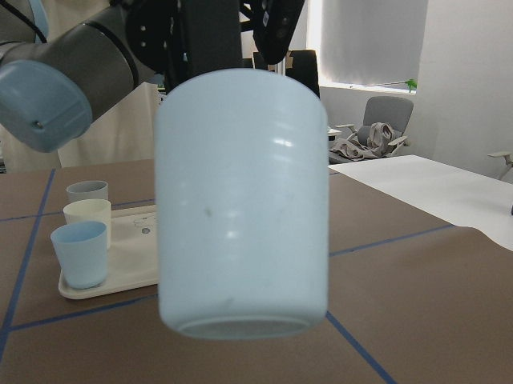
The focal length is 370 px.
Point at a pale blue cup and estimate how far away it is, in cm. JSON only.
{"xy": [77, 263], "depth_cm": 53.3}
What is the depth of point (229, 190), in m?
0.144
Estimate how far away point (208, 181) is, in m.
0.147
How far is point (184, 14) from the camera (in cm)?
20.3
